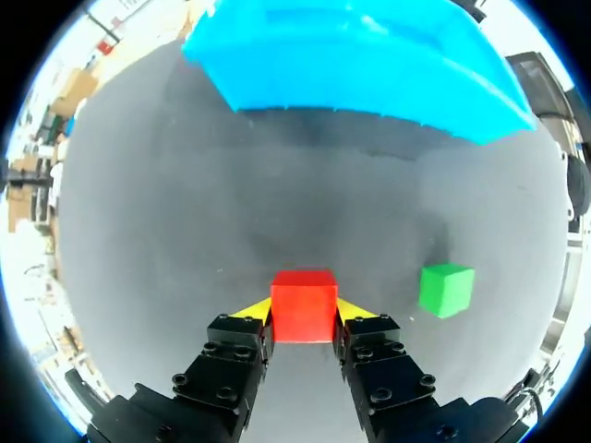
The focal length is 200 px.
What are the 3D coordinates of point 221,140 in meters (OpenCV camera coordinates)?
(-0.057, -0.059, 0.116)

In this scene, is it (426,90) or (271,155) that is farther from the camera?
(271,155)

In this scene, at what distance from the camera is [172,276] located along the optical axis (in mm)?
120

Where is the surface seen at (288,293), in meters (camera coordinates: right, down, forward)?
(-0.007, 0.031, 0.088)

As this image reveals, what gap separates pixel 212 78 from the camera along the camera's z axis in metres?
0.077

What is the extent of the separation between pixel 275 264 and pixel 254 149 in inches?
2.99

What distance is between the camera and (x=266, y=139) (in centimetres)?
11.7

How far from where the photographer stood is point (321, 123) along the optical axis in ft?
0.384

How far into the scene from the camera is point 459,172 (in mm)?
119

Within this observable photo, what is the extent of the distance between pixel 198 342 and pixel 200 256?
0.078m

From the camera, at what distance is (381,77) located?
0.245 ft

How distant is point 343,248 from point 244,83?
0.387 ft

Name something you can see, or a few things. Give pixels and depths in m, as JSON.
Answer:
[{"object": "red cube", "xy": [303, 305], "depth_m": 0.087}, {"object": "blue box", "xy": [369, 65], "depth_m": 0.066}]

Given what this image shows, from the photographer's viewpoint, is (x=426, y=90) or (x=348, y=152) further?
(x=348, y=152)

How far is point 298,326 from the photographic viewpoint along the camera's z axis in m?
0.086

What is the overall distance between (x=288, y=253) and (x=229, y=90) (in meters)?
0.110

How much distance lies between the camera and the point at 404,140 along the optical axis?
11.8 cm
